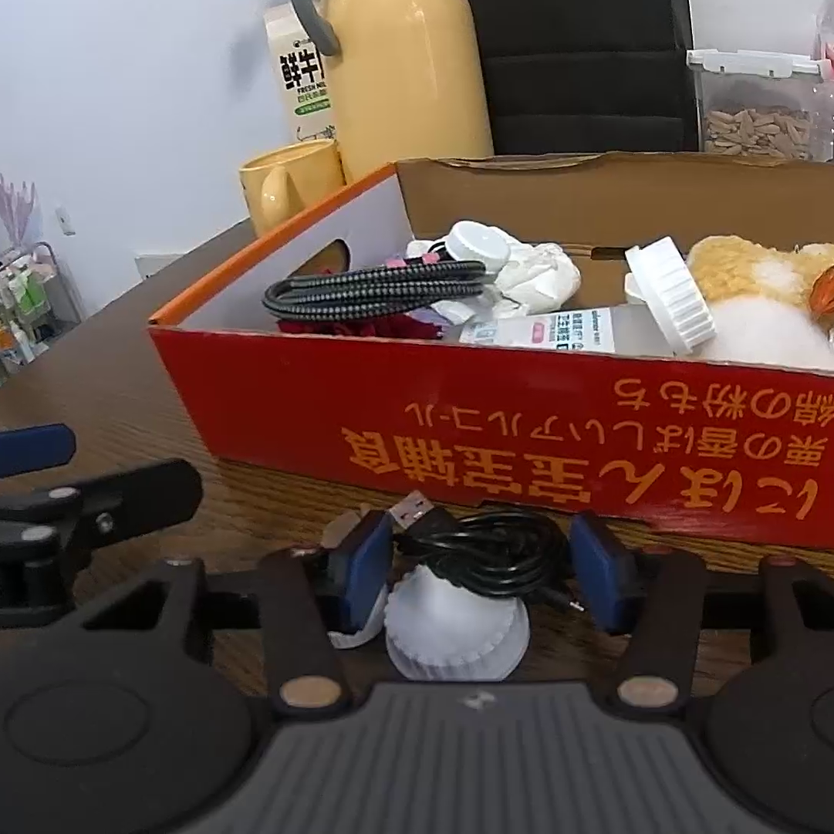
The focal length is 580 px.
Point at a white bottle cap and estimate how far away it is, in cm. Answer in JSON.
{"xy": [666, 285], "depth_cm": 17.2}
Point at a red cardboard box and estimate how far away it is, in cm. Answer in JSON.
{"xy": [744, 452], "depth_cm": 14.4}
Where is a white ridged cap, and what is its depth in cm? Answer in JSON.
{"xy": [444, 633], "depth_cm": 14.3}
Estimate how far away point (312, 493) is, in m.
0.22
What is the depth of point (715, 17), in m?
0.47
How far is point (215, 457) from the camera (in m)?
0.24
